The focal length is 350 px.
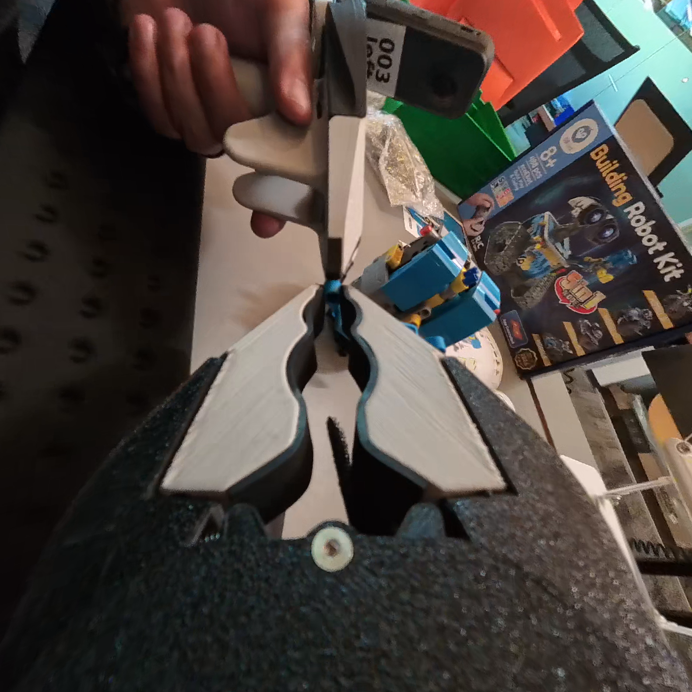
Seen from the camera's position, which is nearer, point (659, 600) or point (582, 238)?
point (582, 238)

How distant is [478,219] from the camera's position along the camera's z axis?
1.923 ft

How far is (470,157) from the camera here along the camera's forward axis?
0.563 metres

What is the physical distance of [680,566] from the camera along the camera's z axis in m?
1.521

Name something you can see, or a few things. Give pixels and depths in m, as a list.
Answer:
- kit box [589,249]: 0.458 m

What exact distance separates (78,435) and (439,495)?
5.58 inches

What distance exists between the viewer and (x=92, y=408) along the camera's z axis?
0.472 feet

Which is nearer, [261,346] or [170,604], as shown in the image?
[170,604]

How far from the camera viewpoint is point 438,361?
0.309ft

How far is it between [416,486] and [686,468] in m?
0.473

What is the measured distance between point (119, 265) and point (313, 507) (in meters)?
0.174

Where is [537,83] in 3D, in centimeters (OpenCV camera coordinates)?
(61.3, -84.7, 109.3)

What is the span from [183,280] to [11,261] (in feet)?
0.232

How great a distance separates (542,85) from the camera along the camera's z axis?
1.083 meters

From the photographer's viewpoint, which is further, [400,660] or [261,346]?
[261,346]

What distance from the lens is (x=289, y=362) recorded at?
3.67 inches

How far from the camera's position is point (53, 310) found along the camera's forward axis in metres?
0.145

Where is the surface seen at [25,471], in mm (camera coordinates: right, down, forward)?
(-113, 44, 124)
